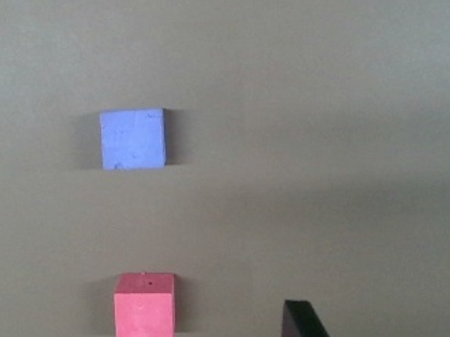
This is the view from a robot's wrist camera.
Ranked by vertical place in the image, with rank 1 nearest the top edge, which of the pinkish-red cube @ (x=142, y=295) or the purple cube @ (x=133, y=133) has the lower-numbered rank?
The purple cube.
If pixel rows were numbered from the bottom of the photo upward, which of the pinkish-red cube @ (x=142, y=295) or the purple cube @ (x=133, y=133) would sit on a higher-numbered row?
The purple cube.
